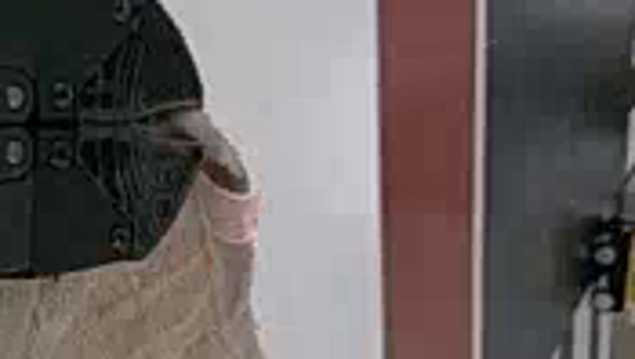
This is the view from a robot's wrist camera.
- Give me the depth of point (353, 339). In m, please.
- approximately 0.528 metres
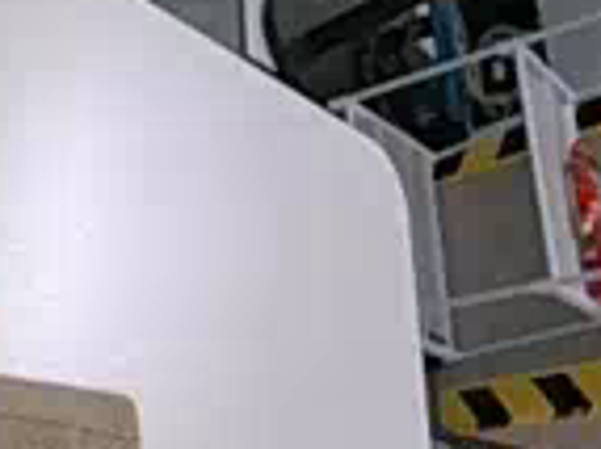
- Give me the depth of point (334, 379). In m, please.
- approximately 0.481 metres
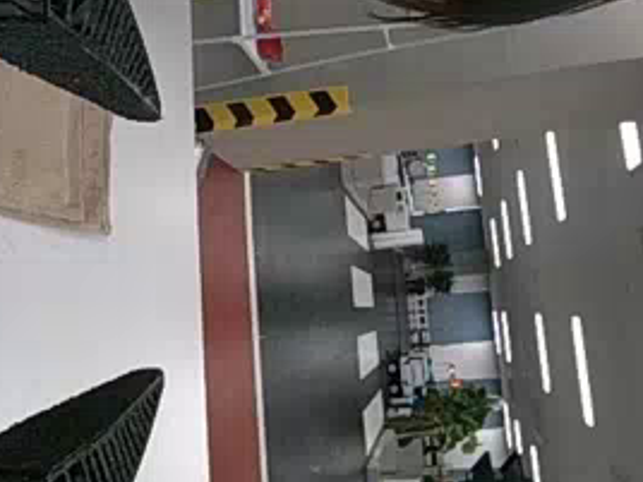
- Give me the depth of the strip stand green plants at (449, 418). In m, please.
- approximately 8.682 metres
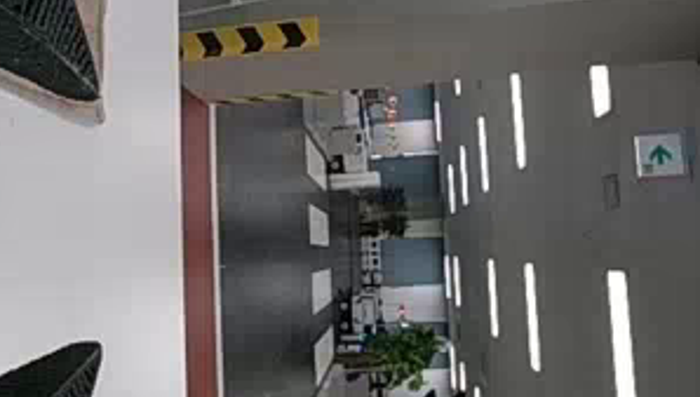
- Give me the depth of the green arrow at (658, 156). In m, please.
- approximately 2.945 metres
